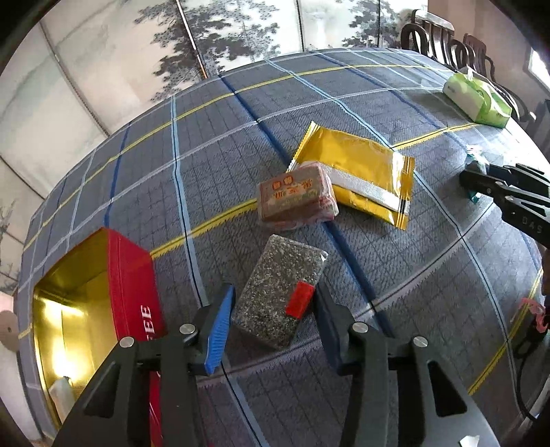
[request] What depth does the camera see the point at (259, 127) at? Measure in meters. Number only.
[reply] 0.211
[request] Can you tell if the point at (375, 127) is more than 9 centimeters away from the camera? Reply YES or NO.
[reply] YES
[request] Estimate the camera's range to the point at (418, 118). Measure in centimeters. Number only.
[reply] 19.2
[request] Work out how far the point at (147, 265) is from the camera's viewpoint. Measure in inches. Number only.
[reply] 5.7
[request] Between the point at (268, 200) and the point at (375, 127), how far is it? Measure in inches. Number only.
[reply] 6.1
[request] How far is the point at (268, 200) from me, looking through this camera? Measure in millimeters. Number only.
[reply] 138
